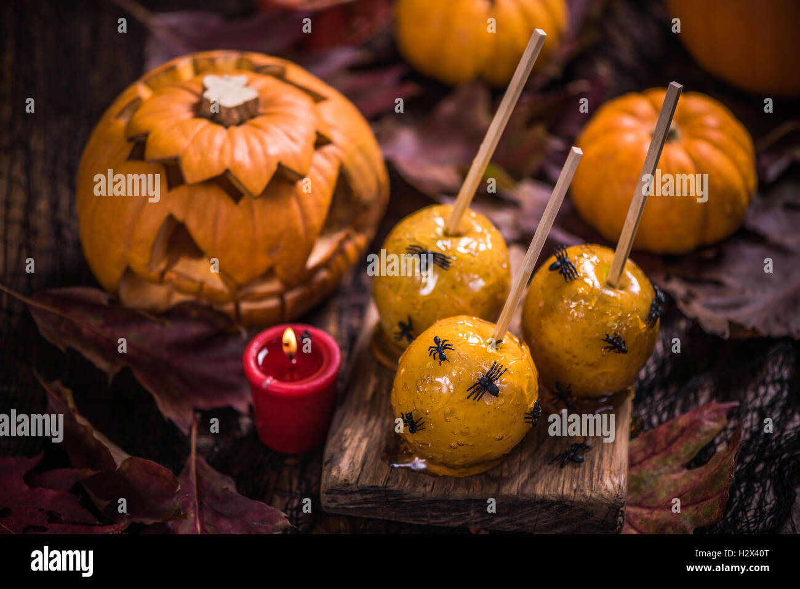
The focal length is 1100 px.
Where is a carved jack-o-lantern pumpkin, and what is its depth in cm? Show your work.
Pixel: (228, 188)
Endpoints: (79, 202), (384, 173)
Size in the image = sqrt((384 - 79)**2 + (202 - 173)**2) = 306 px
Physical size ~ 16.6 cm
Distance = focal length * physical size / size in the image = 1100 * 16.6 / 306 = 59.7 cm
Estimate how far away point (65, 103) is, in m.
0.779
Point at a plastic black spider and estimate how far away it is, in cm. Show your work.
Pixel: (424, 258)
Endpoints: (405, 250), (450, 264)
Size in the image = sqrt((450 - 405)**2 + (264 - 250)**2) = 47 px
Physical size ~ 2.3 cm
Distance = focal length * physical size / size in the image = 1100 * 2.3 / 47 = 53.8 cm
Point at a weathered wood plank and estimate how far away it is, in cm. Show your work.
Pixel: (466, 496)
Endpoints: (327, 445), (624, 501)
Size in the image = sqrt((624 - 327)**2 + (501 - 445)**2) = 302 px
Physical size ~ 14.7 cm
Distance = focal length * physical size / size in the image = 1100 * 14.7 / 302 = 53.5 cm
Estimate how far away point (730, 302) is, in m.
0.636
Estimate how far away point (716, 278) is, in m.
0.652
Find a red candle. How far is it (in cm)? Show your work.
Pixel: (292, 386)
Endpoints: (292, 323), (293, 453)
Size in the image = sqrt((293 - 292)**2 + (453 - 323)**2) = 130 px
Physical size ~ 6.6 cm
Distance = focal length * physical size / size in the image = 1100 * 6.6 / 130 = 55.8 cm
